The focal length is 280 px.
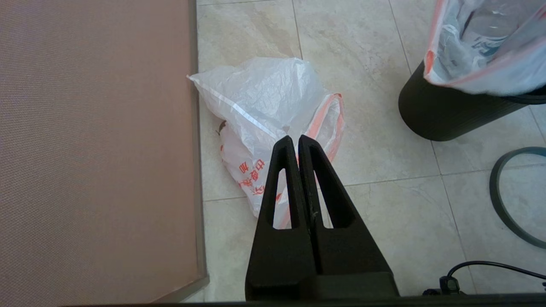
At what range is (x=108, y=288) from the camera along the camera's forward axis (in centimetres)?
31.9

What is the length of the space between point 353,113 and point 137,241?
599 mm

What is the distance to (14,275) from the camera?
22.0 centimetres

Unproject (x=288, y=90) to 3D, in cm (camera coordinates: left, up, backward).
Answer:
(-3.6, 14.1, -58.9)

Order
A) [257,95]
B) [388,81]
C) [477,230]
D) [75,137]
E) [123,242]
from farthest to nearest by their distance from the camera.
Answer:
[388,81] → [477,230] → [257,95] → [123,242] → [75,137]

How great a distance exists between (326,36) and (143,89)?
0.602 metres

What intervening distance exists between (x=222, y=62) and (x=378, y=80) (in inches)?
17.71

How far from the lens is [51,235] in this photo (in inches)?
10.09

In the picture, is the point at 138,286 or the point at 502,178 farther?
the point at 502,178

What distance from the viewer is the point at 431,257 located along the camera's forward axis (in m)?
0.647

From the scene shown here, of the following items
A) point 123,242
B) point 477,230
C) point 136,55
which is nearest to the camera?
point 123,242

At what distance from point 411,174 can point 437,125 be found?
13.4 cm

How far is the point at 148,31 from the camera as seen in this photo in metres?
0.495

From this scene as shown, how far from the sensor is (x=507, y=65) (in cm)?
41.6

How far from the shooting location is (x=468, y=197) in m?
0.688

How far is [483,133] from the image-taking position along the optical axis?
29.16 inches

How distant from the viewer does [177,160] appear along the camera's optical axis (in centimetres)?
53.3

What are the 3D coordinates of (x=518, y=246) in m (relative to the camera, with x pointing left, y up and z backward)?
(-0.584, -0.211, -0.656)

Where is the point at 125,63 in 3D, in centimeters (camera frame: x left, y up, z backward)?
(21.5, 13.8, -40.8)

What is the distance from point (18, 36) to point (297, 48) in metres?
0.686

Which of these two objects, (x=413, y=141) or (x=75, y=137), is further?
(x=413, y=141)

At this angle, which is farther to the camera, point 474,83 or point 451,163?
point 451,163

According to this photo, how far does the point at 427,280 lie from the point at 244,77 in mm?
613
